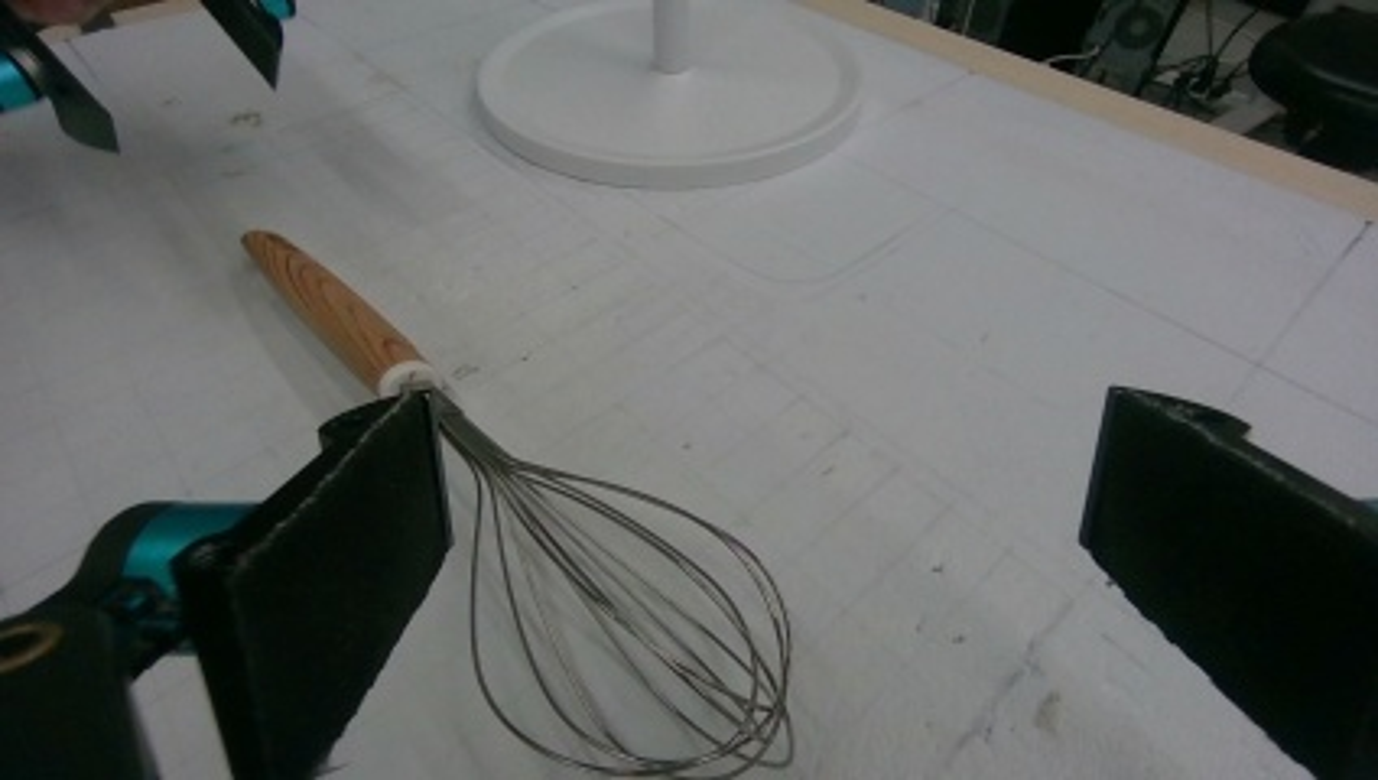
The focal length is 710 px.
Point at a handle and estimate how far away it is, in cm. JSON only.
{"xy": [372, 346], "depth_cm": 21.9}
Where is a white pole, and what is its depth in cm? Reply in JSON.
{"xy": [680, 56], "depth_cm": 37.4}
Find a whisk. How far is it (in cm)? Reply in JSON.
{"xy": [645, 625], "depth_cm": 18.0}
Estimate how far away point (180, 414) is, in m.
0.228
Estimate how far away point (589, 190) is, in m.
0.319
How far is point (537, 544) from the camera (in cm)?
19.6
